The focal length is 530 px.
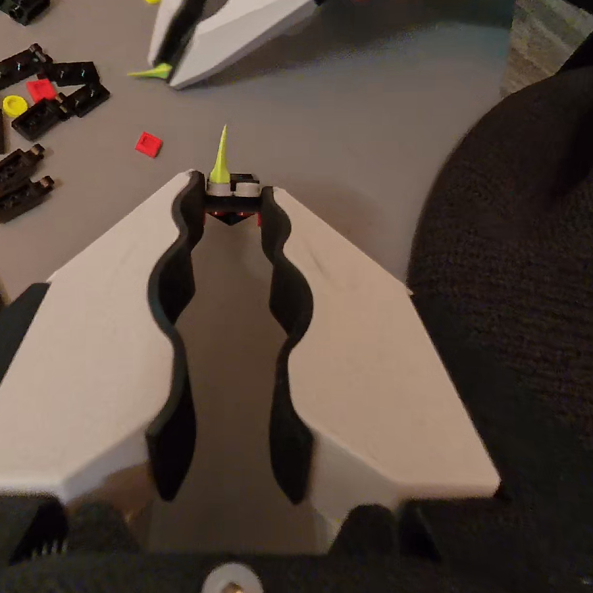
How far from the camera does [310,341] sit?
0.283 ft

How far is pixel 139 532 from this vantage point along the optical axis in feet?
0.496

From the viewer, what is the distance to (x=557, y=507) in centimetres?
6.9

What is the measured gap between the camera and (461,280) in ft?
0.716

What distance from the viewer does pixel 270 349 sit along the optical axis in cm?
19.5

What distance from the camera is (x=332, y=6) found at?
0.275m

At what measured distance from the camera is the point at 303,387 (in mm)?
79

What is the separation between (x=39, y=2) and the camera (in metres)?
0.178

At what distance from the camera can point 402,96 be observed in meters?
0.280

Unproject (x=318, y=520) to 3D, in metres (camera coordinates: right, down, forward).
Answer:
(0.005, 0.071, 0.185)

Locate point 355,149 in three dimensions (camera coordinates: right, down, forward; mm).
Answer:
(26, -72, 249)
